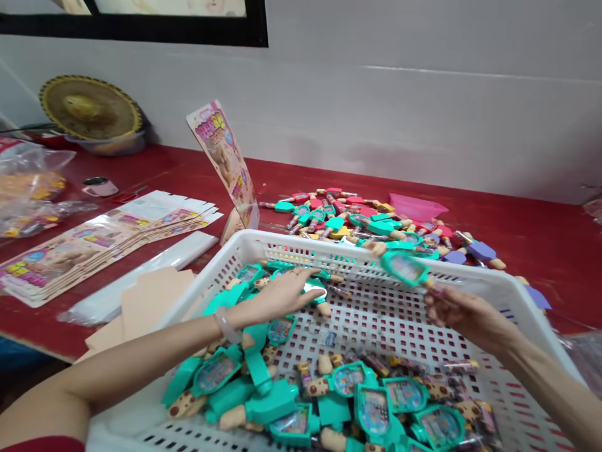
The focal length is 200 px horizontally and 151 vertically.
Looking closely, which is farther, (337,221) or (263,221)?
(263,221)

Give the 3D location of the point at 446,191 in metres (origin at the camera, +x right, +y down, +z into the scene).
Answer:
(0.765, -0.238, 1.004)

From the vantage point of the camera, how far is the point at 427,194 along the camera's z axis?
3.138 ft

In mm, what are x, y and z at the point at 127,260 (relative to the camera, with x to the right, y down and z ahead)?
(-526, 137, 625)

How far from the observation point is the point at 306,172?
3.663 ft

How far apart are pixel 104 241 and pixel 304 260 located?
65.1 cm

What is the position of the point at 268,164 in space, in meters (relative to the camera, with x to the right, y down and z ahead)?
(-0.182, -0.459, 1.136)

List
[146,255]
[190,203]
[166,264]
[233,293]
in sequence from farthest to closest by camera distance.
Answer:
[190,203]
[146,255]
[166,264]
[233,293]

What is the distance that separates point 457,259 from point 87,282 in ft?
3.601

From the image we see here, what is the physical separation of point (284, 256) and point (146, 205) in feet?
2.122

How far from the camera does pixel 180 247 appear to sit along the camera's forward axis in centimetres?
63.1

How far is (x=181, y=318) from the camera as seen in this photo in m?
0.340

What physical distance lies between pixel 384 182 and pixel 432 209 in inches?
14.75

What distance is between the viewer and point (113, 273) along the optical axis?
1.952 feet

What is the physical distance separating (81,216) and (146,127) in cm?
80.8

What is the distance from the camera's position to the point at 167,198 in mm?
828

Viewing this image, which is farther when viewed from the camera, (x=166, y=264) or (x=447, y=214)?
(x=447, y=214)

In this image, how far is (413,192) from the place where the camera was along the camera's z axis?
0.975m

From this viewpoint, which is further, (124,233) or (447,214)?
(447,214)

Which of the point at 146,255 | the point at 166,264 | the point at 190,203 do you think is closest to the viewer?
the point at 166,264

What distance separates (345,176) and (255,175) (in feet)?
1.608

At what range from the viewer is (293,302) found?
31.1 cm

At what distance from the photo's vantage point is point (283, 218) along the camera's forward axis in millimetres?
779
